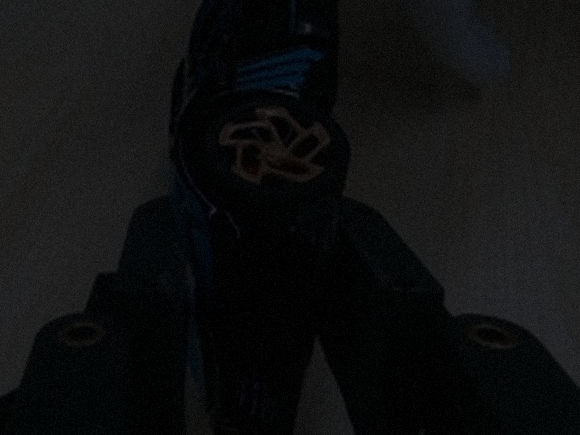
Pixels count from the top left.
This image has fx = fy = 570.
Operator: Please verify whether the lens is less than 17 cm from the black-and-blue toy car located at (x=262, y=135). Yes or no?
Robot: Yes
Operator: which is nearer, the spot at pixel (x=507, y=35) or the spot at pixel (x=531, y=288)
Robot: The spot at pixel (x=531, y=288)
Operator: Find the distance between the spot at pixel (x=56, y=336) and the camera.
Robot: About 6.4 cm
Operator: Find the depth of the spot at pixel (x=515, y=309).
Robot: About 14.6 cm
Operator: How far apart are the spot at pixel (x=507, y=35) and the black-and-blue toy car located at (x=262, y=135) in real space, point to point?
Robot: About 16.8 cm
